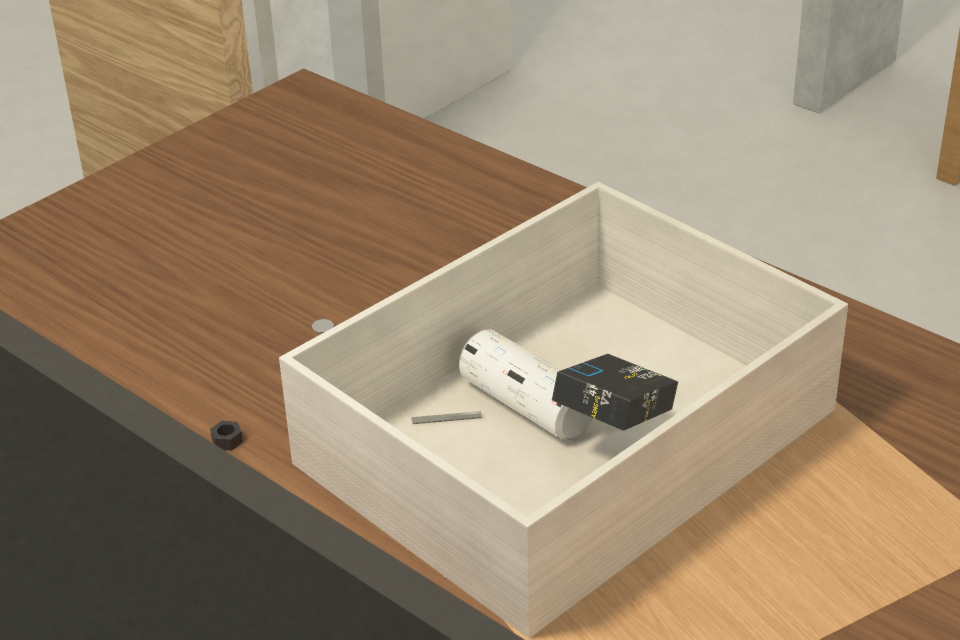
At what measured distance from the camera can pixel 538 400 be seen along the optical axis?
1.470 metres

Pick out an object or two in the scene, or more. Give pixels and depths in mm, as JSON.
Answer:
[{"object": "nut", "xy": [227, 435], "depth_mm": 1491}, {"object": "box", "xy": [614, 391], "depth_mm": 1392}]

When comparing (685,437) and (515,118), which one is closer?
(685,437)

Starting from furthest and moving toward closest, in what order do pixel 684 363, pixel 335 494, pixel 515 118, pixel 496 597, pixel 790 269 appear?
pixel 515 118 → pixel 790 269 → pixel 684 363 → pixel 335 494 → pixel 496 597

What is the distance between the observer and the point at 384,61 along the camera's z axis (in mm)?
3140

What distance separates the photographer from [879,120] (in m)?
3.247

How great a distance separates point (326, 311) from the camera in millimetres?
1667

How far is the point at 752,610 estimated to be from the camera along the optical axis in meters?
1.315

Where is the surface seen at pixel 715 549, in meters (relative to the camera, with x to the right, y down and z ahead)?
(0.197, 0.192, 1.373)

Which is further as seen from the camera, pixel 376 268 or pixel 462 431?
pixel 376 268

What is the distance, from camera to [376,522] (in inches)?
55.28

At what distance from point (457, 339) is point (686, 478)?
293 mm

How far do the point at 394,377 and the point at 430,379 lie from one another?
2.00 inches

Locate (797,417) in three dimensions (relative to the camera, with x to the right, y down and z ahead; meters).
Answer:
(0.284, 0.087, 1.469)

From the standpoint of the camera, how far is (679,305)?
160.3cm

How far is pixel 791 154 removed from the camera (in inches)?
124.02

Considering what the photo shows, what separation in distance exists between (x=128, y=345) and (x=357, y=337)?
0.974ft

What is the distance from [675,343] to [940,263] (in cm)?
138.3
